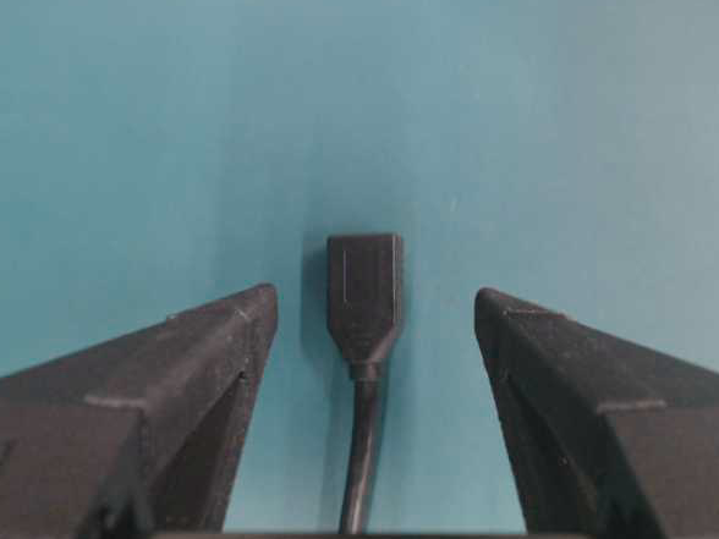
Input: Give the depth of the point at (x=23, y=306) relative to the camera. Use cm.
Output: 17.9 cm
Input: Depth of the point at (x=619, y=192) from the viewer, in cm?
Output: 18.1 cm
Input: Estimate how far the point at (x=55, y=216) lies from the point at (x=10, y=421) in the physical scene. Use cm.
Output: 11.6 cm
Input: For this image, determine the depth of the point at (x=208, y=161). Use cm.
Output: 18.2 cm
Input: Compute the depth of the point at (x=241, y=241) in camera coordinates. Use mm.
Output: 180 mm
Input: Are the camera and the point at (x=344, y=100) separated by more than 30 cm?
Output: no
